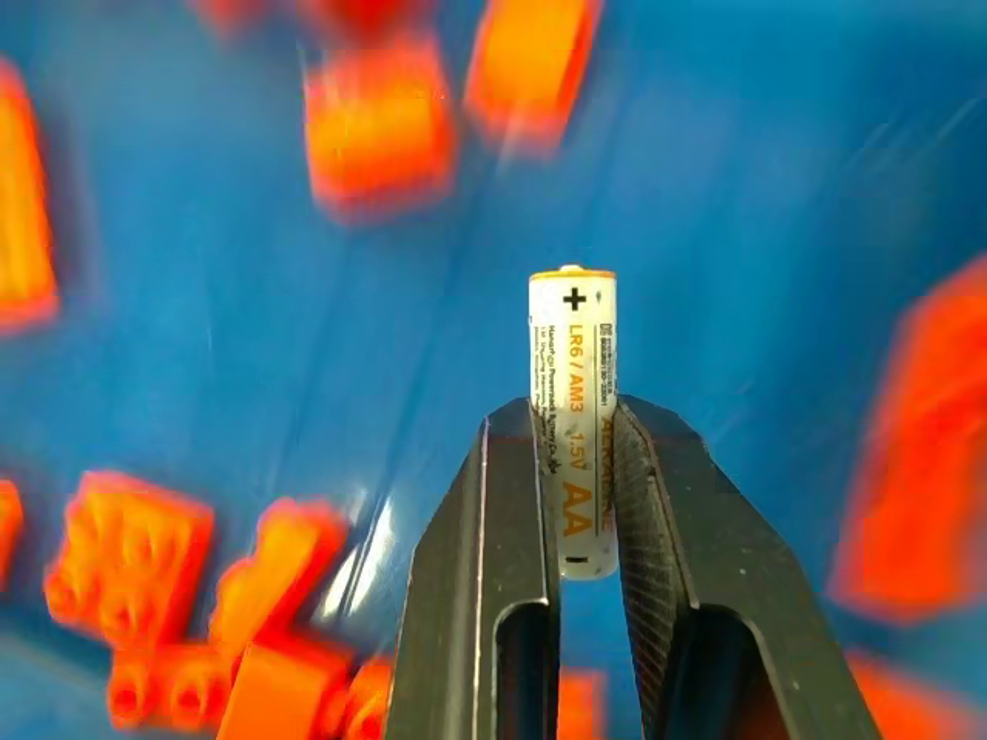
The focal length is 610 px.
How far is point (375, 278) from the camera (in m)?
0.16
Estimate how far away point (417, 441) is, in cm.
15.1
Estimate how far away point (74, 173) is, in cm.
17.1
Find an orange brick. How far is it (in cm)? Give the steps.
Location: (121, 581)
Edge pixels: (104, 639), (151, 486)
Size in the image = sqrt((151 - 104)**2 + (639 - 486)**2) = 160 px
Real size ~ 3.7 cm
Depth = focal length * real size / size in the image = 610 * 3.7 / 160 = 14.1 cm
